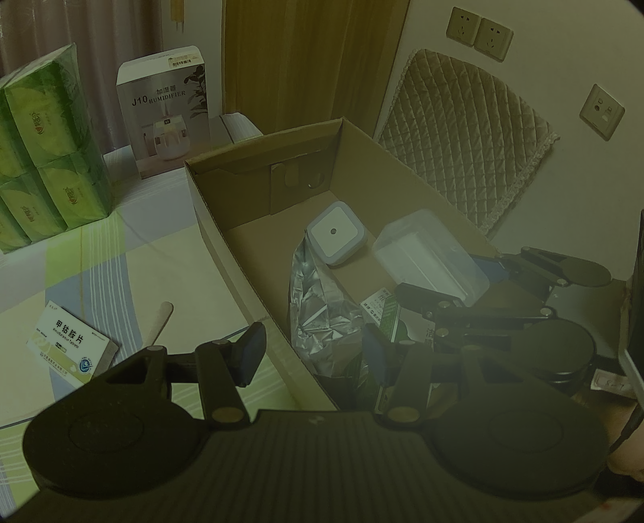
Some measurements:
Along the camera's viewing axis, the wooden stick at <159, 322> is 30.0 cm out.
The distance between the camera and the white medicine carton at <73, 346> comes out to 23.7 cm.
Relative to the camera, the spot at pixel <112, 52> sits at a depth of 77.9 cm.
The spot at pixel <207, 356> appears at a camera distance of 8.6 cm.
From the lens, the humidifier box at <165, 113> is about 36.5 cm away.
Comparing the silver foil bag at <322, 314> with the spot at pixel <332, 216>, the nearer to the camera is the silver foil bag at <322, 314>.
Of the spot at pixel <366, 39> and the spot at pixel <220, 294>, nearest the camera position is the spot at pixel <220, 294>.
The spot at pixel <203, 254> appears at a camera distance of 36.4 cm.
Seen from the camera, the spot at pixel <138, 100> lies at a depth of 32.7 cm.
